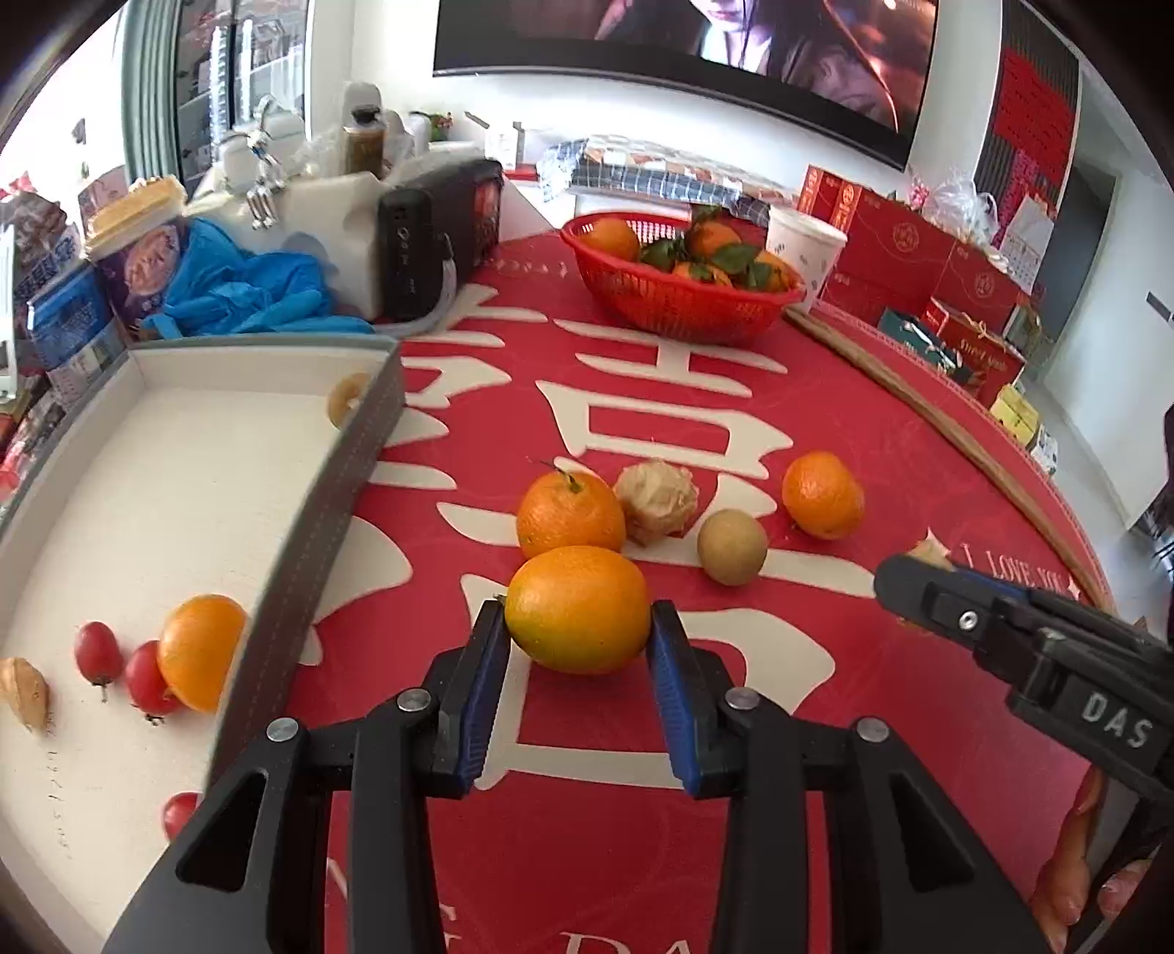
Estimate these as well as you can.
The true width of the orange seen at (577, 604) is 4 cm.
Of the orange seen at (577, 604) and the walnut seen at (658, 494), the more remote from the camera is the walnut.
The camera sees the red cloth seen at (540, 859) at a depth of 9 cm.
